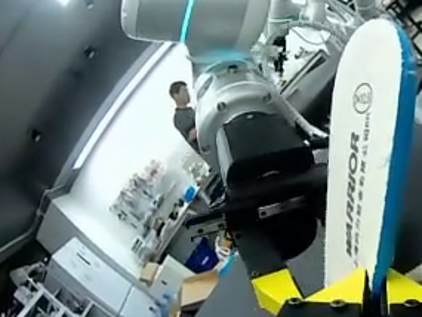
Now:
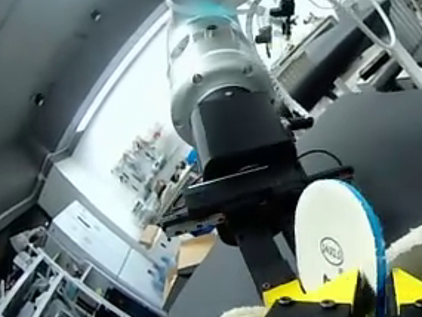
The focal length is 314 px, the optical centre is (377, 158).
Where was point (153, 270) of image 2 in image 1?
[154, 307]
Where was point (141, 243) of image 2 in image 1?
[142, 281]
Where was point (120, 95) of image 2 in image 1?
[116, 133]
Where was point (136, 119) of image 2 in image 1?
[133, 157]
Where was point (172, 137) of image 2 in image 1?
[170, 174]
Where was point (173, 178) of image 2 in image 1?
[172, 215]
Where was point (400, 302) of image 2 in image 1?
on the gripper
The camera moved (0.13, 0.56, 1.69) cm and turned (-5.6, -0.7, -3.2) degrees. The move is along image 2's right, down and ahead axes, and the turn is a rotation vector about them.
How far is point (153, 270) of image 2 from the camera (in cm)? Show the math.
In image 1: (154, 307)
Lens distortion: too large to triangulate
Estimated depth: about 316.4 cm
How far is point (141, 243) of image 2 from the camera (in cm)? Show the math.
In image 1: (142, 281)
Lens distortion: too large to triangulate
Estimated depth: about 305.7 cm
